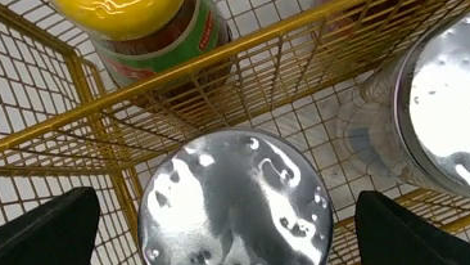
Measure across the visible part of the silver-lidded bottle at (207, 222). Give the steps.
Real size ≈ 5.6 cm
Opposite edges: (138, 214), (331, 239)
Apparent size = √((331 − 138)² + (239 − 214)²) = 195 px
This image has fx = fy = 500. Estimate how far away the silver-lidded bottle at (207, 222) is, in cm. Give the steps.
Distance from the camera = focal length × real size / apparent size = 500 × 5.6 / 195 = 14.4 cm
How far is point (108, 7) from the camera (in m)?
0.127
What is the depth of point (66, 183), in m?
0.332
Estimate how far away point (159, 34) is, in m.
0.143
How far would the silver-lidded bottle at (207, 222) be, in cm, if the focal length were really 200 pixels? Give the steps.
Distance from the camera = focal length × real size / apparent size = 200 × 5.6 / 195 = 5.7 cm
